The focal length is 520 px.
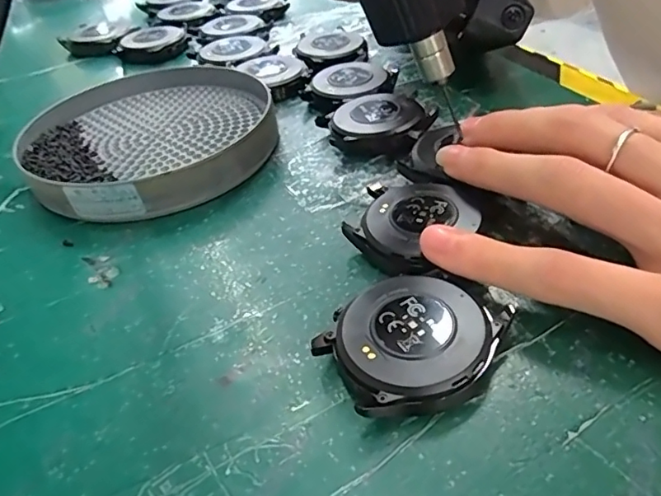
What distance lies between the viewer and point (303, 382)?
153 millimetres

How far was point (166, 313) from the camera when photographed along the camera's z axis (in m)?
0.181

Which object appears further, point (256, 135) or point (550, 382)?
point (256, 135)

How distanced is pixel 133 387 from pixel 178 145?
12.9 cm

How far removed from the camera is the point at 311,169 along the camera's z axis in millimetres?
237

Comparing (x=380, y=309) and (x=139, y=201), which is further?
(x=139, y=201)

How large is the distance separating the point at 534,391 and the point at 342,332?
0.181 feet

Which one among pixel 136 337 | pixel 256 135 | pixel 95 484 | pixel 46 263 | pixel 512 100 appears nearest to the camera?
pixel 95 484

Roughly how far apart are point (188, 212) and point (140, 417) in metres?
0.095

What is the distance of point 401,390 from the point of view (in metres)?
0.135

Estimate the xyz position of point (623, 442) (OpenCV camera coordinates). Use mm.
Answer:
(73, 49, 125)

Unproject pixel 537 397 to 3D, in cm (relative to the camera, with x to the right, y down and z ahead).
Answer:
(5.6, 4.0, 13.6)

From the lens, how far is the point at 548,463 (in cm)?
12.3

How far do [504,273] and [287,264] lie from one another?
7.8 cm

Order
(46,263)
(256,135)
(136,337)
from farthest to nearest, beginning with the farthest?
1. (256,135)
2. (46,263)
3. (136,337)

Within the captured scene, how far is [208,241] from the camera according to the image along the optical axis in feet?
0.682

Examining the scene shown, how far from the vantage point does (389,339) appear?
0.479 ft

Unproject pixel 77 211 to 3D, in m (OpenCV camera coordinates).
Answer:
(-0.102, -0.015, 0.223)

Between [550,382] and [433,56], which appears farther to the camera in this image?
[433,56]

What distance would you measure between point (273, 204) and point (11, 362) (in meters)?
0.104

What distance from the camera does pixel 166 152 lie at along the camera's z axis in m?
0.249

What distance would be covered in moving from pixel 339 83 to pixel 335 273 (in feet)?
0.446

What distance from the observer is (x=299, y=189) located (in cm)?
22.6
